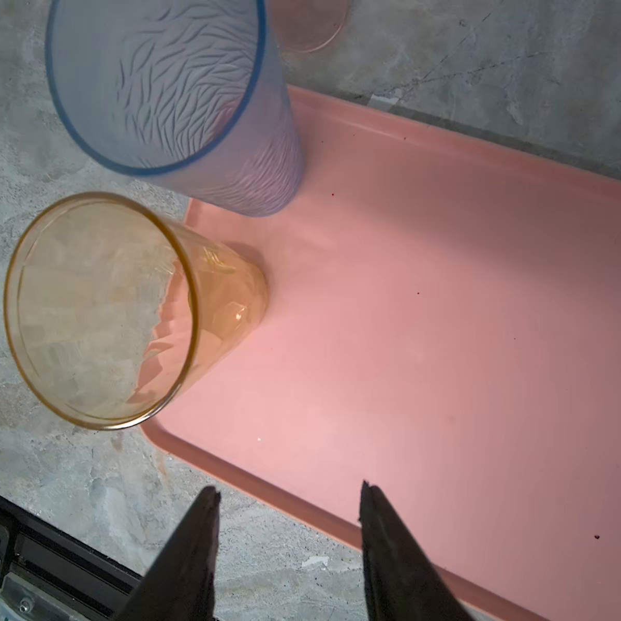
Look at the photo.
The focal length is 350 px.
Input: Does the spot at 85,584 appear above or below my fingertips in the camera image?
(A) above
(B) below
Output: B
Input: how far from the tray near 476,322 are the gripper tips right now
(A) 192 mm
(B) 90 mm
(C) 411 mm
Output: A
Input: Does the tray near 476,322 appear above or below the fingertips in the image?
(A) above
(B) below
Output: A
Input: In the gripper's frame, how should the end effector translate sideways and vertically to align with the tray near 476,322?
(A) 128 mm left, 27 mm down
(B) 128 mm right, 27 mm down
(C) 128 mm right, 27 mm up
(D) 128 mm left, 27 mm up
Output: B
